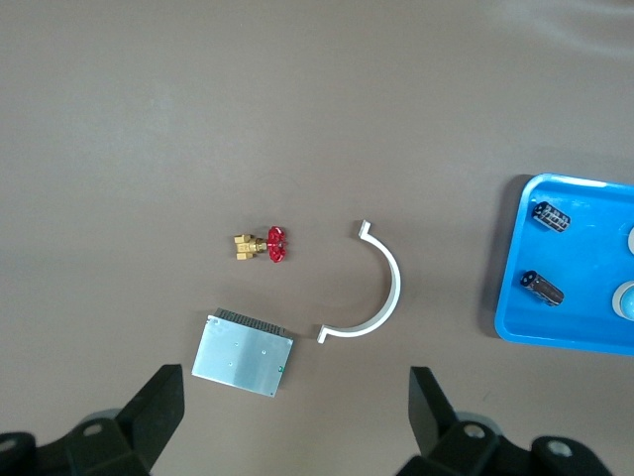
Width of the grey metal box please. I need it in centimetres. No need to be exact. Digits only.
13
